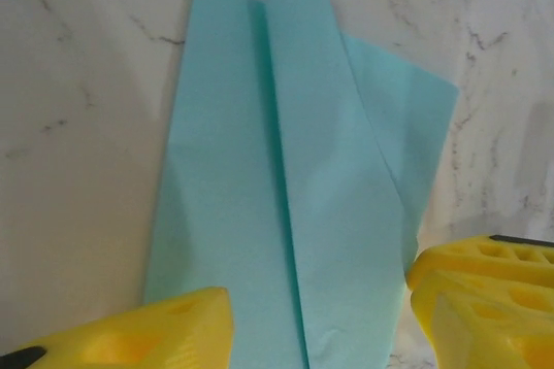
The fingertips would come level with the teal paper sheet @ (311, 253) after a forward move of 0.022m.
